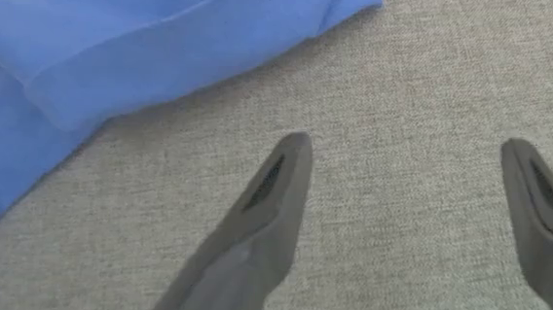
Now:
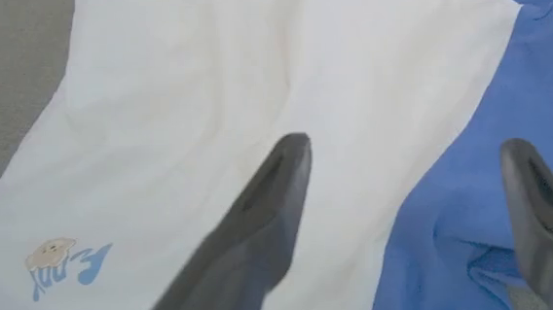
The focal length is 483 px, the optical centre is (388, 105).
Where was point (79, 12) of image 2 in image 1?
out of view
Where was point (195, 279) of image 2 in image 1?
on the gripper
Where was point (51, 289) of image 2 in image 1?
out of view
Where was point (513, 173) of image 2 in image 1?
moved
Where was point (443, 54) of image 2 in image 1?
out of view
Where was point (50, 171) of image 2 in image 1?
out of view
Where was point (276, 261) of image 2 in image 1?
on the gripper
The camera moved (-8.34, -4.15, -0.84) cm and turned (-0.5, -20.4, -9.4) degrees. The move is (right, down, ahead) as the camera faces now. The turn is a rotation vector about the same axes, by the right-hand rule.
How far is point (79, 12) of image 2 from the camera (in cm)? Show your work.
In image 1: out of view, so can't triangulate
Depth by eye ≈ 30.9 cm
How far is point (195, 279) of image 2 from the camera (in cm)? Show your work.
In image 1: it moves with the camera, so can't triangulate
Depth by eye ≈ 6.8 cm
